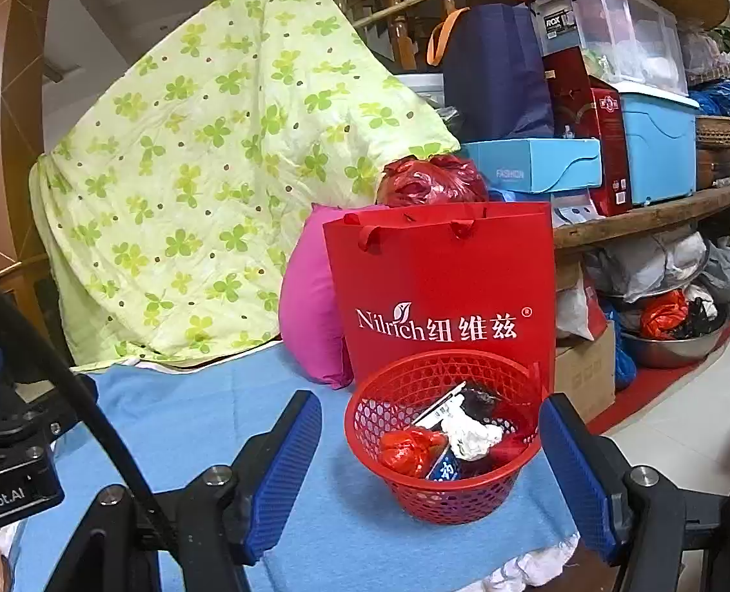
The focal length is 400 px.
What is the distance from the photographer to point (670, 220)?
2.802 feet

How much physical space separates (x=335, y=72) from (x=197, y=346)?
0.91 metres

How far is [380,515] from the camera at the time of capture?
458mm

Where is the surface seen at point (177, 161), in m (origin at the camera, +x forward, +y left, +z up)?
(1.202, 0.664, 0.452)

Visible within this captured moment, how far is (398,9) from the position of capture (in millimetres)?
1311

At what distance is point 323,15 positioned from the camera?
1.10 meters

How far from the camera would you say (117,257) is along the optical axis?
3.817 feet

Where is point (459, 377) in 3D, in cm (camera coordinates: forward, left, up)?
(54.6, -13.3, -11.7)

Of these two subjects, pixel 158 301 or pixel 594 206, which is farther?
pixel 158 301

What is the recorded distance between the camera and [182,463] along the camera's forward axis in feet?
2.03

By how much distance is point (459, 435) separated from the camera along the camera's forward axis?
41.0 centimetres

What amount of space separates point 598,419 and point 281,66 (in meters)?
1.50

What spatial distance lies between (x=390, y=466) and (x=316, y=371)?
0.46 m

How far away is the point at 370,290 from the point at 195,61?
1192 mm

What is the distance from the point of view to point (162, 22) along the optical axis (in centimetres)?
297.3

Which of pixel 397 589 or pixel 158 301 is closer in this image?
pixel 397 589

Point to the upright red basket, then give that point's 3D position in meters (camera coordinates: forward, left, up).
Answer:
(414, 487), at (0.345, -0.042, -0.183)
